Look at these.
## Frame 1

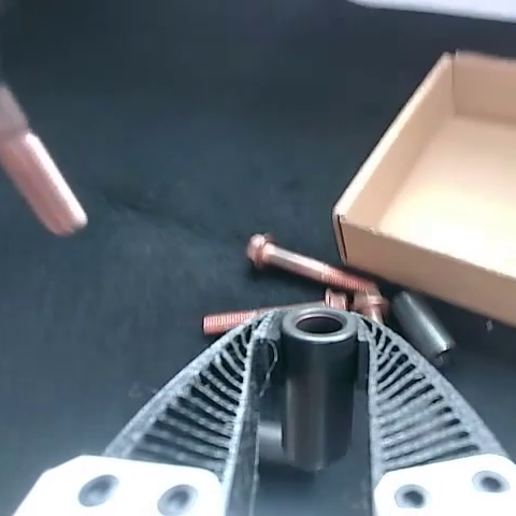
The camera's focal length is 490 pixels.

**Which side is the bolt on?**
Right

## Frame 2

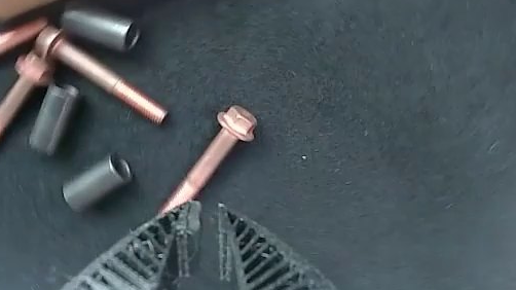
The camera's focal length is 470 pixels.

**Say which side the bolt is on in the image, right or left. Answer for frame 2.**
Left

